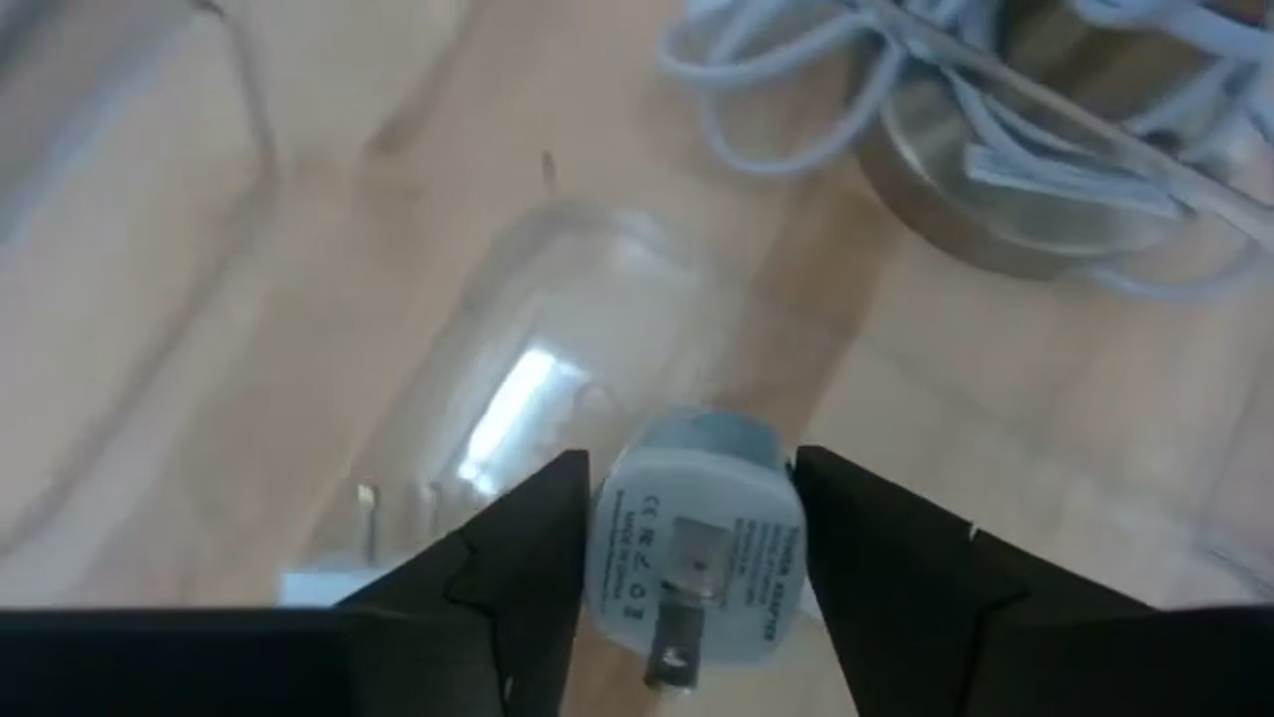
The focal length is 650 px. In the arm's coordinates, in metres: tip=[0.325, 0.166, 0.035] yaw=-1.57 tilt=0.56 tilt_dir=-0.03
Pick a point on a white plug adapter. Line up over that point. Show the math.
White plug adapter: pixel (695, 558)
Going straight down, the gripper lands at: (701, 477)
Gap right in the image ~ -0.003 m
Gap up in the image ~ -0.012 m
Image right, in the arm's axes = (cos(yaw), sin(yaw)) = (cos(-1.57), sin(-1.57)) = (0.001, -1.000)
Image up, in the arm's axes = (-sin(yaw), cos(yaw)) = (1.000, 0.001)
Move = gap right * image right + gap up * image up = -0.003 * (0.001, -1.000) + (-0.012) * (1.000, 0.001) = (-0.012, 0.003) m
Target = tip + move = (0.325, 0.166) + (-0.012, 0.003) = (0.313, 0.169) m
Distance to move = sqrt((-0.012)**2 + 0.003**2) = 0.012 m
Lined up to begin with (within 0.02 m)? 0.012 < 0.02, so yes
